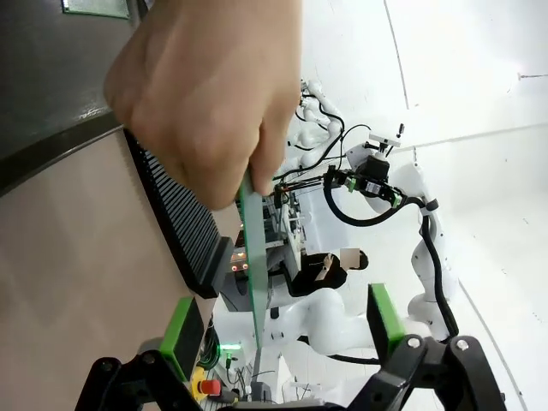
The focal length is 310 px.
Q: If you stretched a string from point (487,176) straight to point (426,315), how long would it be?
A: 480 centimetres
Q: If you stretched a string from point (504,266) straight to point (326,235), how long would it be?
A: 274 centimetres
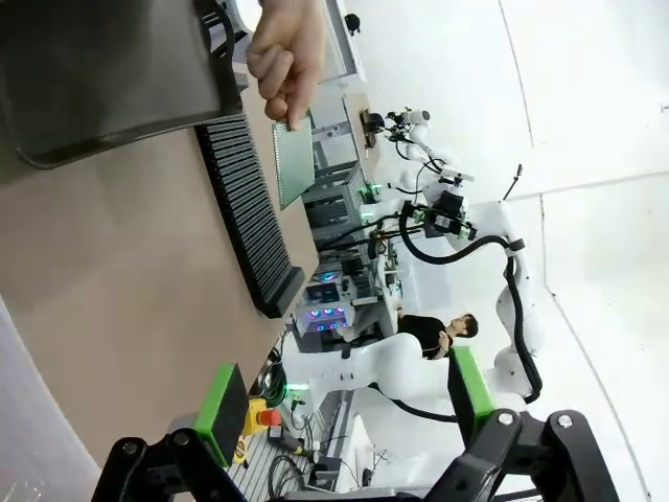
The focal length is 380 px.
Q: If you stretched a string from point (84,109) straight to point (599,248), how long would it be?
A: 552 centimetres
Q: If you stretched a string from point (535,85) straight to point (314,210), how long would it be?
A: 306 centimetres
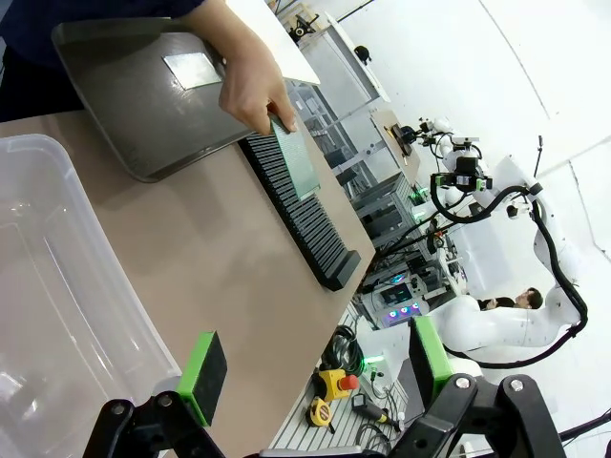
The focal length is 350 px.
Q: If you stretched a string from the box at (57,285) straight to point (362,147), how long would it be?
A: 430 centimetres
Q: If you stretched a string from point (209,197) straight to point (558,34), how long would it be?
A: 471 centimetres
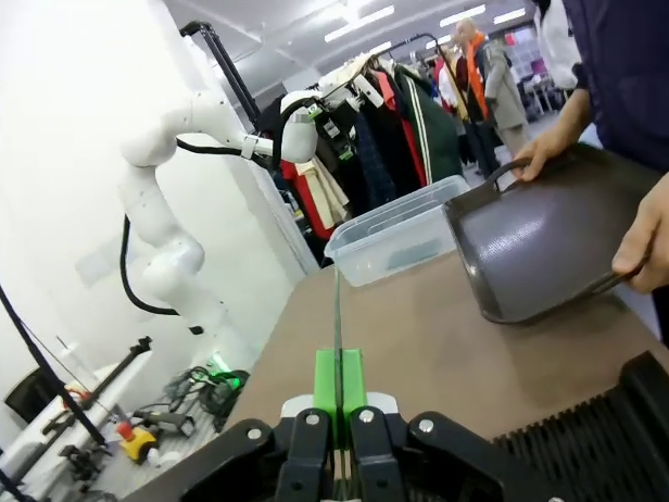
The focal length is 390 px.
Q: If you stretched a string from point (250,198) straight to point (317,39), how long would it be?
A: 381 centimetres
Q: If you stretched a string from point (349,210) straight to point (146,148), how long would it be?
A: 139 centimetres
